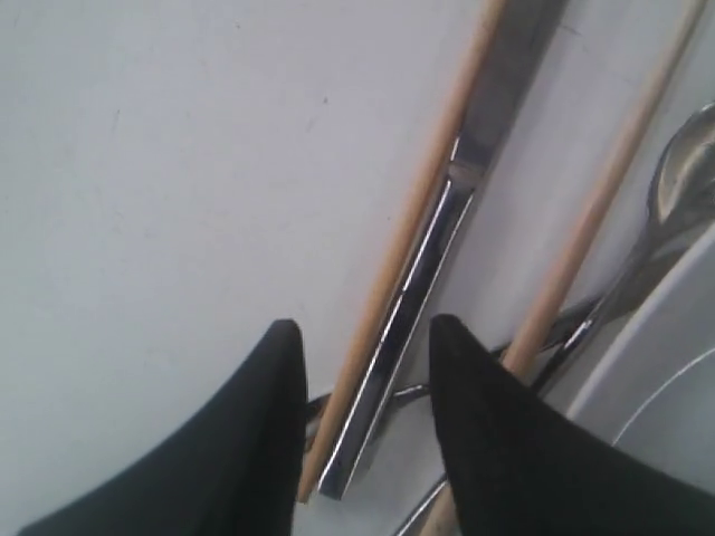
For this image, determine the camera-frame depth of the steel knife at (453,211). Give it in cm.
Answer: 17.6 centimeters.
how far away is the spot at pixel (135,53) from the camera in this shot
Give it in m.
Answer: 0.181 meters.
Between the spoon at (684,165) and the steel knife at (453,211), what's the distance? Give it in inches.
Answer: 2.8 inches.
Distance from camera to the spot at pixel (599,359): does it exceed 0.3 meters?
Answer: No.
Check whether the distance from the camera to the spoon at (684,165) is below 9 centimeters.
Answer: No.
